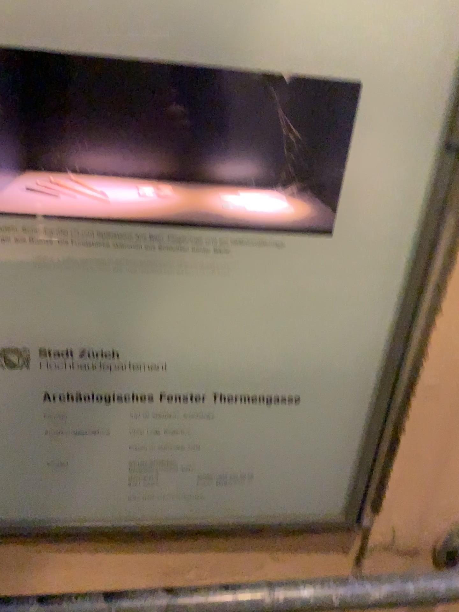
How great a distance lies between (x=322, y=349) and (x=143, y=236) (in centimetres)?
25

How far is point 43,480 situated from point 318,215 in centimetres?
49

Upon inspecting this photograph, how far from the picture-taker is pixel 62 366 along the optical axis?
59 centimetres

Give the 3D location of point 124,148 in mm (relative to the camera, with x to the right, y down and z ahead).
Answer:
(-145, -210, 708)

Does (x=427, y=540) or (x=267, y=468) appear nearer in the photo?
(x=267, y=468)

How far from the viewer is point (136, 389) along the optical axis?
611mm

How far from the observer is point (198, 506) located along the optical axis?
70cm

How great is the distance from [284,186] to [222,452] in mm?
385

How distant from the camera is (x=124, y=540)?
73 centimetres

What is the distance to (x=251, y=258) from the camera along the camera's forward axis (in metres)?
0.56

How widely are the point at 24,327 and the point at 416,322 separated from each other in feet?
1.50

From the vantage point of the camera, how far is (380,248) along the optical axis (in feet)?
1.87

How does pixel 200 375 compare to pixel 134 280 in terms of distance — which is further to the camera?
pixel 200 375

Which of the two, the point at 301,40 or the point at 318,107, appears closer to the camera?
the point at 301,40

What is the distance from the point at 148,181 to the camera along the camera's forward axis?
0.73 m

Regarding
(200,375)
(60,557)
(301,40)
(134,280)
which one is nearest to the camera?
(301,40)

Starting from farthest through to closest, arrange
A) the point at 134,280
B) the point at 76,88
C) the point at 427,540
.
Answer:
the point at 427,540 > the point at 76,88 > the point at 134,280

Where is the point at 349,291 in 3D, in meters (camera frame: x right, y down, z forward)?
(0.14, -0.01, 0.58)

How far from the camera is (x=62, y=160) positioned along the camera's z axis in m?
0.70

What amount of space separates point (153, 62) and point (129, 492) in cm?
53

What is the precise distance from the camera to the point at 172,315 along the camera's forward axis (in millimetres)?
574

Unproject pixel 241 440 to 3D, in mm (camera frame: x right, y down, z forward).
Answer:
(17, 183, 662)

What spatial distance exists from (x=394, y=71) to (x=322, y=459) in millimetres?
480
